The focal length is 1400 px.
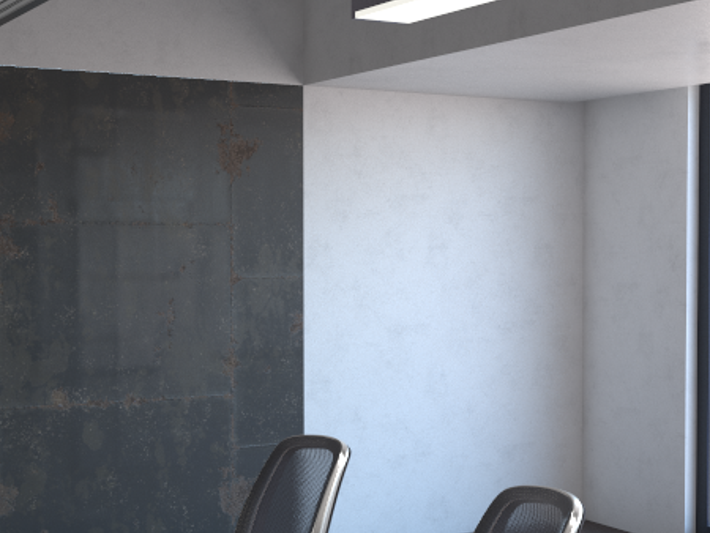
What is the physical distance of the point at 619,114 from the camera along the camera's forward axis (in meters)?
8.13

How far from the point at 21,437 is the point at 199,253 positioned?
4.18ft

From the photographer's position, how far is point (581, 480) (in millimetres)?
8490

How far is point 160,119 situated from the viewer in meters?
7.26

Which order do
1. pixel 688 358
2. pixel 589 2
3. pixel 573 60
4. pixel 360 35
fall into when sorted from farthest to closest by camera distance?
pixel 688 358
pixel 360 35
pixel 573 60
pixel 589 2

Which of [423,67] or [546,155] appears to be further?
[546,155]

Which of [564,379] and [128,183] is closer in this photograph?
[128,183]

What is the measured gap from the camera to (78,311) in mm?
7087

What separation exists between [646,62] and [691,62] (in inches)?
8.3

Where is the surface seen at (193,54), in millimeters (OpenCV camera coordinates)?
(-821, -1089, 7331)

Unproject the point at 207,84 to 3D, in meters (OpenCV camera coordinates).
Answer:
(-0.75, -0.94, 7.37)

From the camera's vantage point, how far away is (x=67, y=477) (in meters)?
7.07

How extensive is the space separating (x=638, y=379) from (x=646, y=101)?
5.25 ft

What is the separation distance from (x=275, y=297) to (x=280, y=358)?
332 millimetres

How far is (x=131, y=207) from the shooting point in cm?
720

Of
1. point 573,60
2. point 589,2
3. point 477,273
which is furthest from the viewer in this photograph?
point 477,273

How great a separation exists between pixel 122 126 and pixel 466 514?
9.71 feet

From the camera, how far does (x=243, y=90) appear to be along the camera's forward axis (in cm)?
746

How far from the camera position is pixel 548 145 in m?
8.33

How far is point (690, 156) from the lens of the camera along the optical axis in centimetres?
759

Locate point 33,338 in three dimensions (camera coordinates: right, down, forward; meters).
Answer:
(-1.55, 0.35, 6.99)

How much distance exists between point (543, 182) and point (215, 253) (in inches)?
83.1

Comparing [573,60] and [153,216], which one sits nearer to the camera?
[573,60]
